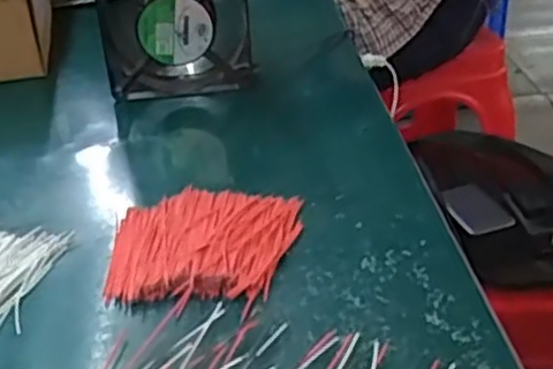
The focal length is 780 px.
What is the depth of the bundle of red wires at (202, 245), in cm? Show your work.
Edges: (115, 230), (302, 229)
True span ≈ 11.1 cm
Span in pixels = √((302 - 115)² + (230 - 229)²) = 187 px
Distance from the camera = focal length × true span / span in pixels = 780 × 11.1 / 187 = 46.3 cm
